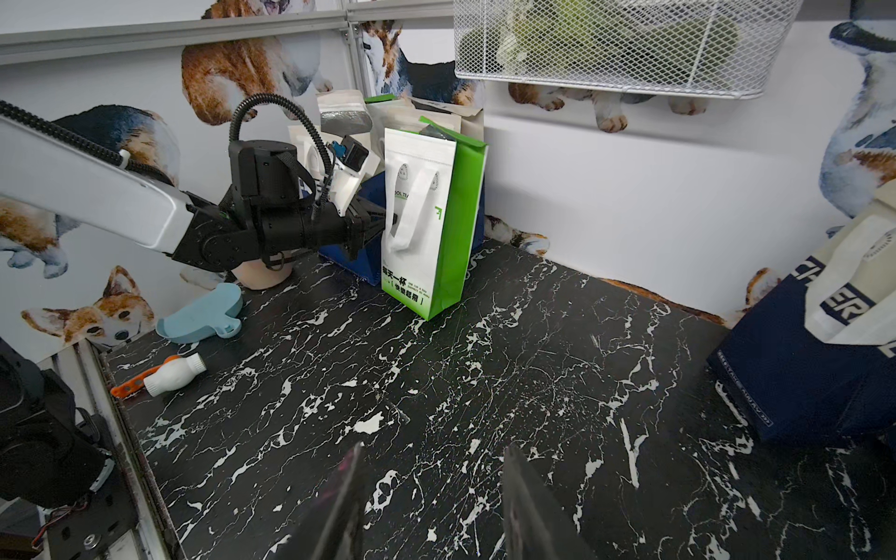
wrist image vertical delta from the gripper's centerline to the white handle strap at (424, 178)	up: 1.8 cm
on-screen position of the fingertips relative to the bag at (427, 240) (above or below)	below
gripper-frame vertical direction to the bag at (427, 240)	down
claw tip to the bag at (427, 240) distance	39.0 cm
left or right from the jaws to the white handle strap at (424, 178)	left
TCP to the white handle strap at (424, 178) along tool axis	37.7 cm
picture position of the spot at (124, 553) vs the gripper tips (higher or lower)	lower
